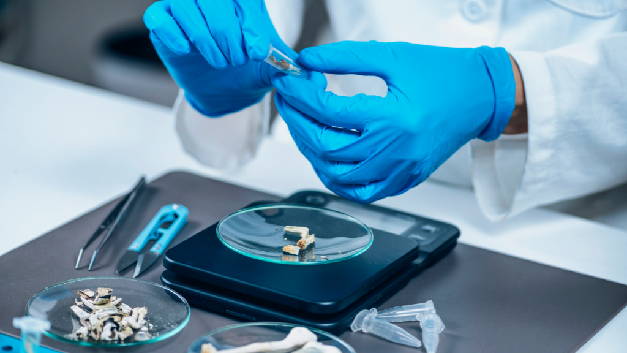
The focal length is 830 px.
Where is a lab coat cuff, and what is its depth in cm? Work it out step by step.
Location: (533, 152)
Edge pixels: (499, 219), (544, 57)
Span in pixels = sqrt((544 - 499)**2 + (219 - 57)**2) = 168 px
Actual span ~ 12.7 cm
Distance from the camera = focal length * actual span / span in pixels = 830 * 12.7 / 168 = 62.7 cm
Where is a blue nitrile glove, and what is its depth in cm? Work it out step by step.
Location: (396, 119)
Edge pixels: (292, 133), (515, 86)
Span in pixels = sqrt((515 - 292)**2 + (133 - 86)**2) = 228 px
Actual span ~ 15.1 cm
Distance from the camera = focal length * actual span / span in pixels = 830 * 15.1 / 228 = 55.0 cm
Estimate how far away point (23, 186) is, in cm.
64.7
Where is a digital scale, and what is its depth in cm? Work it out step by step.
Location: (314, 281)
Edge pixels: (163, 284), (452, 249)
Span in pixels = sqrt((452 - 163)**2 + (284 - 249)**2) = 291 px
Actual span ~ 17.1 cm
Distance from the camera = focal length * actual span / span in pixels = 830 * 17.1 / 291 = 48.8 cm
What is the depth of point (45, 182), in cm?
66.0
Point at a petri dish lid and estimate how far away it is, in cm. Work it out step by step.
Location: (123, 288)
Edge pixels: (27, 307), (190, 311)
Span in pixels = sqrt((190 - 27)**2 + (311 - 307)**2) = 163 px
Actual span ~ 9.2 cm
Distance from the camera = focal length * actual span / span in pixels = 830 * 9.2 / 163 = 46.8 cm
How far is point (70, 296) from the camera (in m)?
0.472
